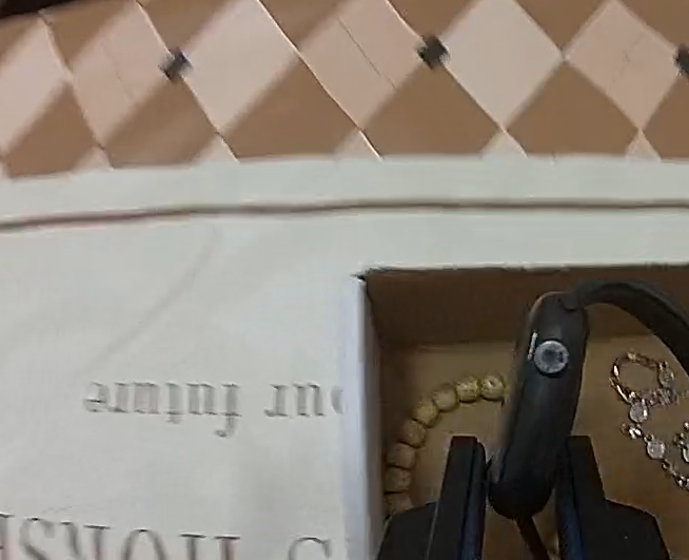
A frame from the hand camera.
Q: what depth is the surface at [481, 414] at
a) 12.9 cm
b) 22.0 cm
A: b) 22.0 cm
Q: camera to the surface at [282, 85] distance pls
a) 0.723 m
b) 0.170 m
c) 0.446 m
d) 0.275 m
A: d) 0.275 m
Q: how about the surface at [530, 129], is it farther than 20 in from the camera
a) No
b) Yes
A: a) No
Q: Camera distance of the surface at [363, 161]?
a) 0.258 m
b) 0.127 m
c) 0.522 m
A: a) 0.258 m
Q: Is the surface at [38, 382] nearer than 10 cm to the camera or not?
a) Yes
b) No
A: b) No
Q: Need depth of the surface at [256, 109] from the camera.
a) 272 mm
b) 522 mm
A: a) 272 mm
